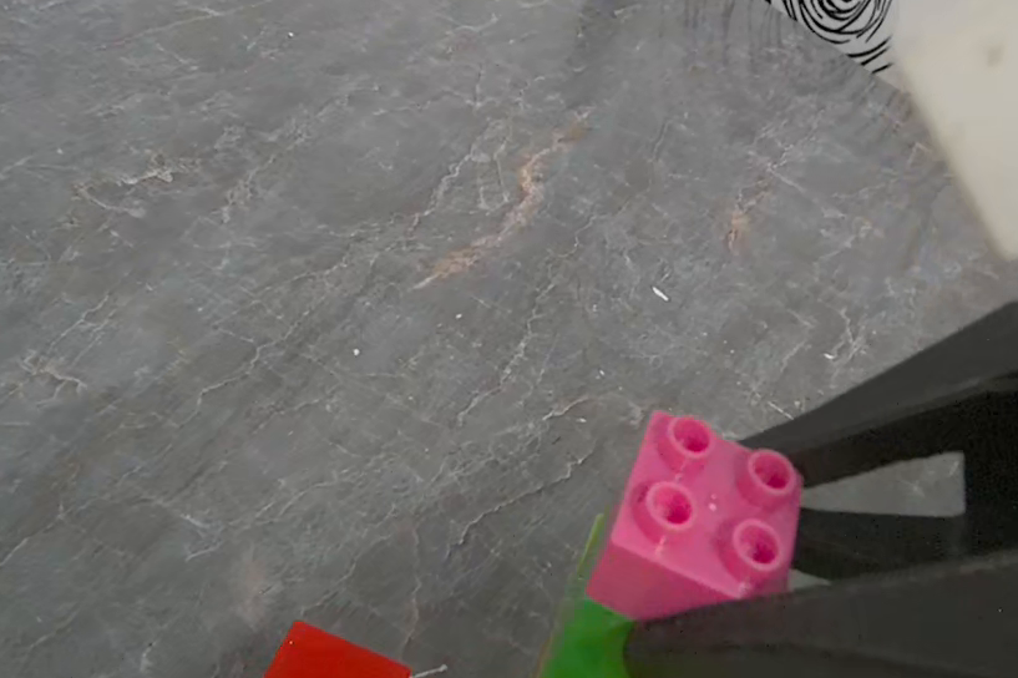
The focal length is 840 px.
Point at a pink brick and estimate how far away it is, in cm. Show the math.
Location: (702, 542)
Edge pixels: (676, 612), (739, 445)
Size in the image = √((739 - 676)² + (612 - 445)²) = 178 px
Physical size ≈ 3.2 cm
Distance from the camera = focal length × physical size / size in the image = 840 × 3.2 / 178 = 15.1 cm
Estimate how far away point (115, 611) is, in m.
0.231
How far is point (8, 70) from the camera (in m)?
0.366
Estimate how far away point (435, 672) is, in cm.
24.4
